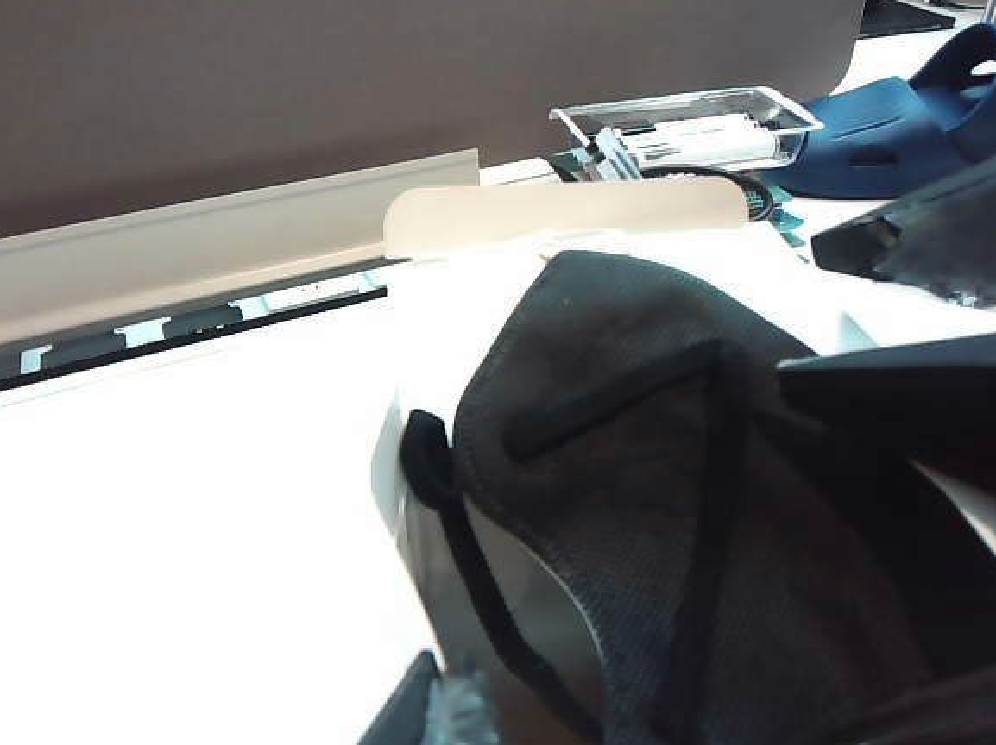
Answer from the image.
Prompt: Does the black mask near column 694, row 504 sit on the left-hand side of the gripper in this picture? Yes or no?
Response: No.

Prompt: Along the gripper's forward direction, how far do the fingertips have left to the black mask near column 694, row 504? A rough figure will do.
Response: 2 inches.

